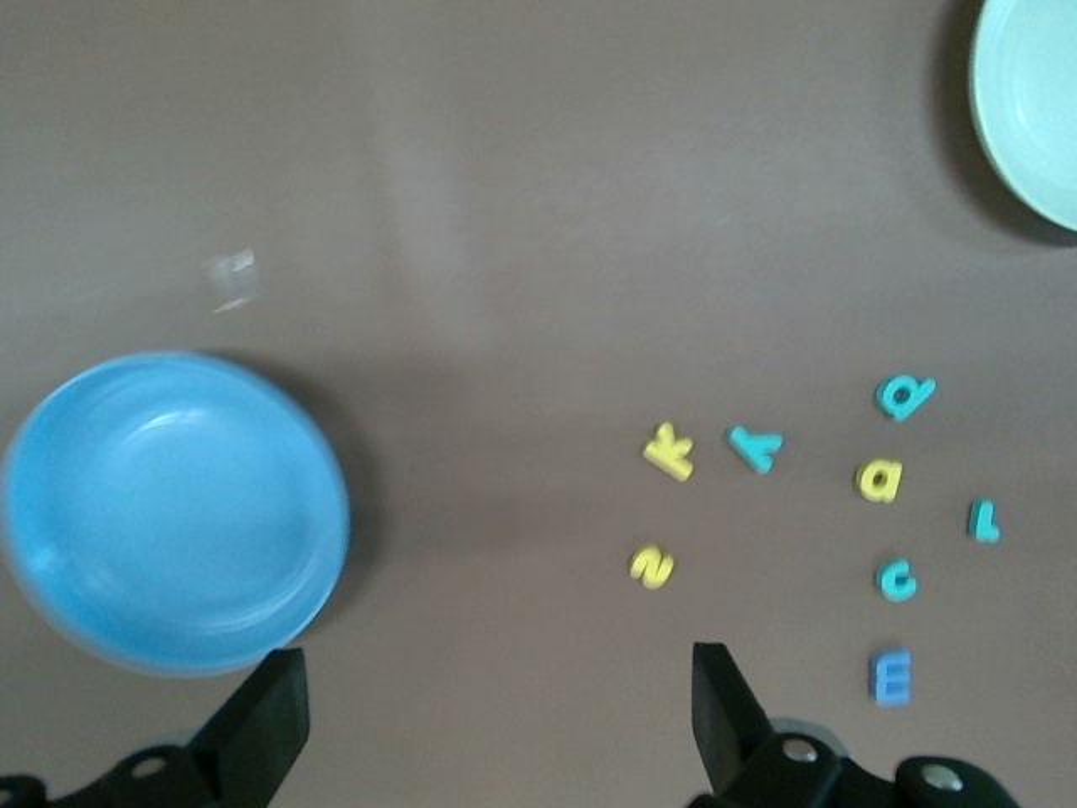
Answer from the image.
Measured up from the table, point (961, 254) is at 0.0 cm.
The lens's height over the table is 39.7 cm.
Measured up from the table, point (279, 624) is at 1.8 cm.
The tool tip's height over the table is 24.7 cm.
